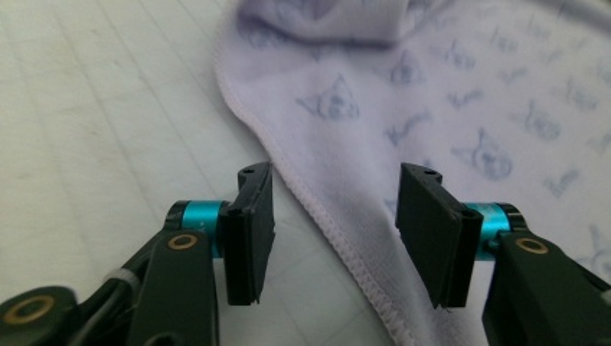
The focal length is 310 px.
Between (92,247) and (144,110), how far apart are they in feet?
0.192

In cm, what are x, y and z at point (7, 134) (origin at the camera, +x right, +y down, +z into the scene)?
(-10.5, -1.3, 10.9)

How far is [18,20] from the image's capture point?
143mm

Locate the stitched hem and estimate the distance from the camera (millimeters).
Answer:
[339,232], 92 millimeters

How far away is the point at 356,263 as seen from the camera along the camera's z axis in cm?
8.9

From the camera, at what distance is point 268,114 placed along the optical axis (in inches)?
4.79

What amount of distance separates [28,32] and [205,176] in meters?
0.112

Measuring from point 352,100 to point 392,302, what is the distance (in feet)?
0.283

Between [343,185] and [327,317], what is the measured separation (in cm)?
4.1

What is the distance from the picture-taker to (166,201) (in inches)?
4.18

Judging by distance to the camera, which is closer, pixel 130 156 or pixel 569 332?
pixel 569 332

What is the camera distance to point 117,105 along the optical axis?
0.125 meters

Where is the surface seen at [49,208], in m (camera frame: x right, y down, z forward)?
(-0.080, 0.011, 0.097)

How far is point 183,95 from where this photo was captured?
13.5 cm

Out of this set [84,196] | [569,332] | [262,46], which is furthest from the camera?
[262,46]

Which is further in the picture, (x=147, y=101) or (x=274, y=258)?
(x=147, y=101)

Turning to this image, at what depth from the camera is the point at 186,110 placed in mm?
131

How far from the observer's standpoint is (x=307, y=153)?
0.366ft
